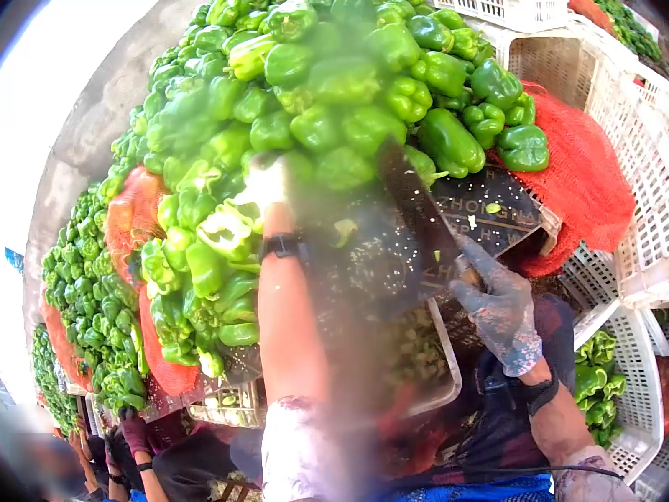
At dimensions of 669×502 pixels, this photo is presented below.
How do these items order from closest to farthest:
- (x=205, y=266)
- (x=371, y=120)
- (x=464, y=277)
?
(x=464, y=277) → (x=371, y=120) → (x=205, y=266)

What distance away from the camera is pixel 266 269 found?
296 millimetres

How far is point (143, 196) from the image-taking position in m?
0.583

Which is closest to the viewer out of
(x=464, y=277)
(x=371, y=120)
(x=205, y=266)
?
(x=464, y=277)

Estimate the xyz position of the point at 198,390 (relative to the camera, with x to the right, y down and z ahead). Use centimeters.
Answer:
(-33.9, 34.0, 50.1)

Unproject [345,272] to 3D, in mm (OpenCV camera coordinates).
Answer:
(18, 36, 434)

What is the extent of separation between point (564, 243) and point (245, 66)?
2.350ft

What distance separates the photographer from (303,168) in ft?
1.535

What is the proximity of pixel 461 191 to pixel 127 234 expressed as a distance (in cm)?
82.5

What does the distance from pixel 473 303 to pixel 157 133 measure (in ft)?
2.556

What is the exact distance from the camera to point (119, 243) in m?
0.557

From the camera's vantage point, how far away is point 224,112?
43.4 centimetres

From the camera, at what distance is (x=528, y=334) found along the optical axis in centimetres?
19.2

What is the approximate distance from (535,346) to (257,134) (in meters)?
0.522

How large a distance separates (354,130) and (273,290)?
11.05 inches

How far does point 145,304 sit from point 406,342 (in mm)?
724

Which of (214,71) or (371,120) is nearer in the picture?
(371,120)

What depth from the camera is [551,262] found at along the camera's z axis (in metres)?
0.390

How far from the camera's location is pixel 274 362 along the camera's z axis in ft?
0.758

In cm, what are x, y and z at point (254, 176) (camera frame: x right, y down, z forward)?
(-13.3, -12.3, 40.1)

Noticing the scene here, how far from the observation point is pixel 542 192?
13.51 inches

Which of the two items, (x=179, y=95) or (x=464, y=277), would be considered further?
(x=179, y=95)
